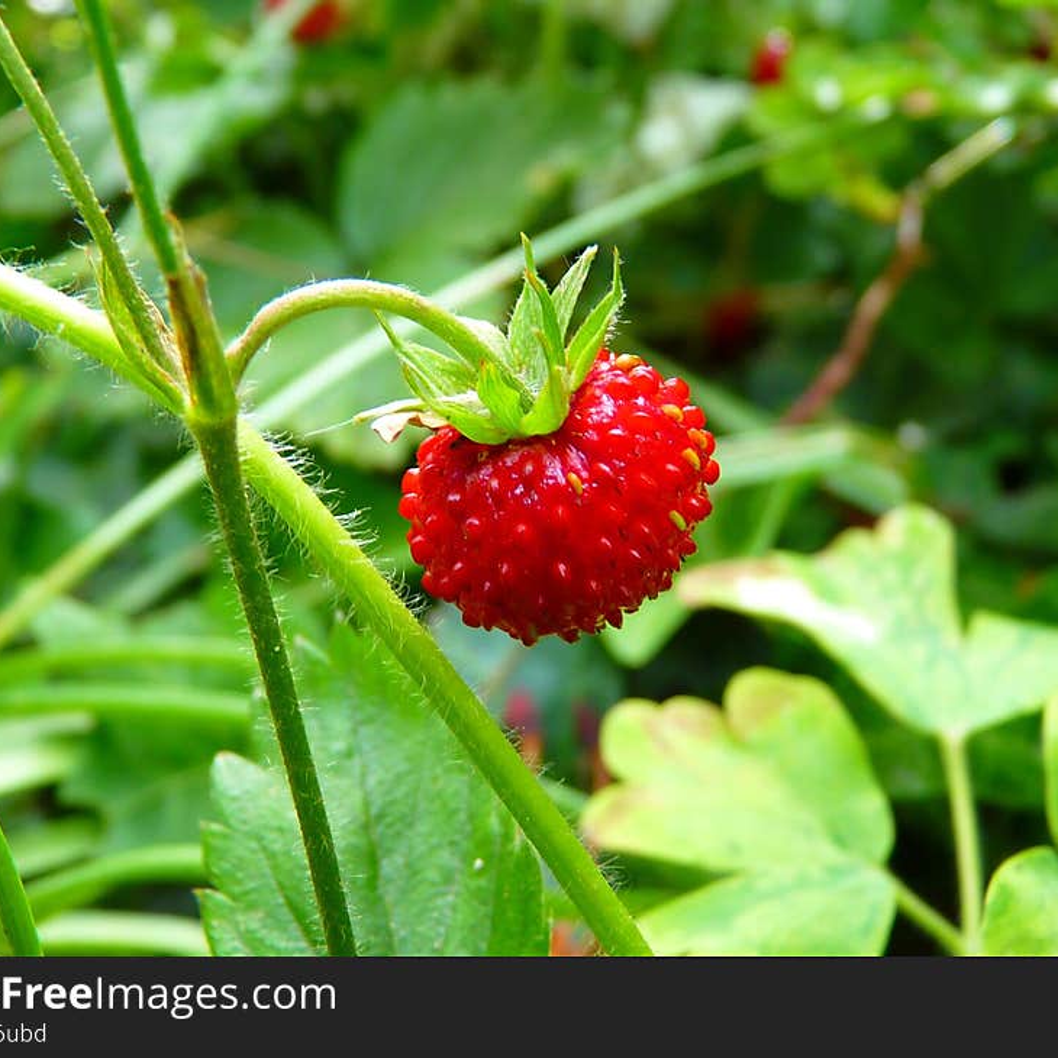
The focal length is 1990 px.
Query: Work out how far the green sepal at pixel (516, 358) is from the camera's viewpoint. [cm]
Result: 8 cm.
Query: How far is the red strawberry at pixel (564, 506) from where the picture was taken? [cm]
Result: 8 cm.
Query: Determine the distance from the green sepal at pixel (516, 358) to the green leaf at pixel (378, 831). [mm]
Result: 26 mm.
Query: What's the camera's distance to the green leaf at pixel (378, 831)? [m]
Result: 0.09 m.
